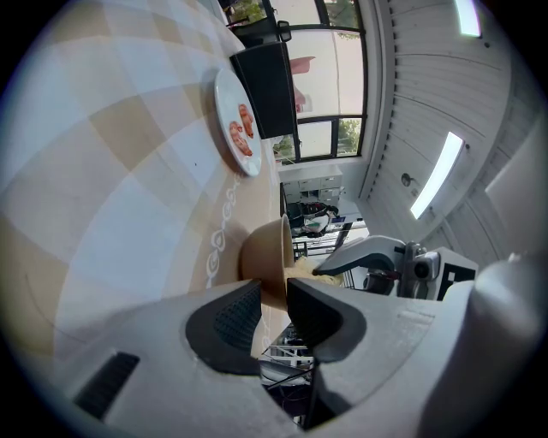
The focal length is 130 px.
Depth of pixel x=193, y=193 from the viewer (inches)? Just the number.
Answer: 3.1
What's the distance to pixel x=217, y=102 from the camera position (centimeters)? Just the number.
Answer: 8.8
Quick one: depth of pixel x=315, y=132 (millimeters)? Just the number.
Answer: 2438
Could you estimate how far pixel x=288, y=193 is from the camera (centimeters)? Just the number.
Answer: 285.3
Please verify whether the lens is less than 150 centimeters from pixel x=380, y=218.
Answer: No.
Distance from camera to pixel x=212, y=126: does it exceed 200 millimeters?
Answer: No.
